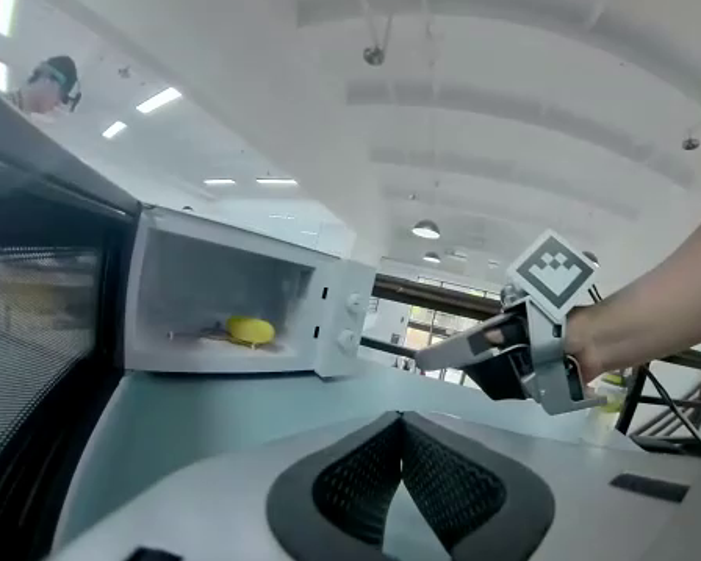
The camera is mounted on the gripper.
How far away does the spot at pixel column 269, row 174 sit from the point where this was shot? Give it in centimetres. 492.9 cm
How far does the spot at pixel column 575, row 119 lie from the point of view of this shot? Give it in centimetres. 190.9 cm
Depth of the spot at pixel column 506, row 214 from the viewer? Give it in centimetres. 442.4 cm
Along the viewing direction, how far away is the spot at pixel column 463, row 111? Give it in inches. 105.1 in
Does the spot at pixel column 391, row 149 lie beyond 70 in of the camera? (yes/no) yes
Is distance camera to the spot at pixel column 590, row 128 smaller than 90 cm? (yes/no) no
